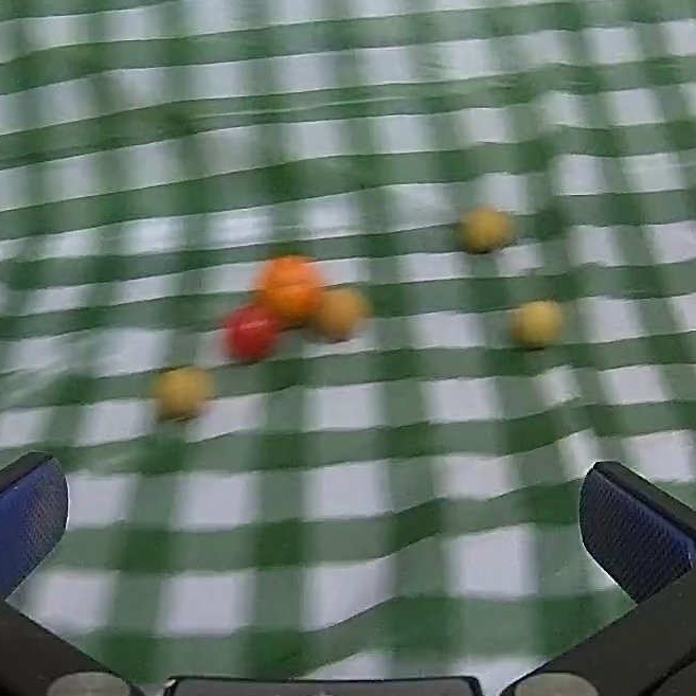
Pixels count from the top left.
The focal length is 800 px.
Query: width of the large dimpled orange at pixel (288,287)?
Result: 4.0 cm
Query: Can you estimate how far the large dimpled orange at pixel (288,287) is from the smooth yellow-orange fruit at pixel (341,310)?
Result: 3.3 cm
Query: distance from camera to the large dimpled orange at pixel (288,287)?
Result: 45.1 cm
